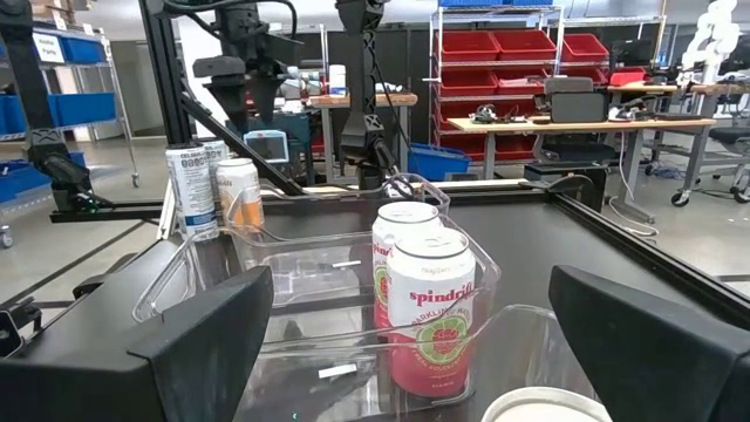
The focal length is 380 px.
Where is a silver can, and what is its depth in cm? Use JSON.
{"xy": [185, 154], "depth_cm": 54.9}
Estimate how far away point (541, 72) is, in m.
2.916
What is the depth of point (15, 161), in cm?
265.6
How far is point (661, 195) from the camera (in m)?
2.941
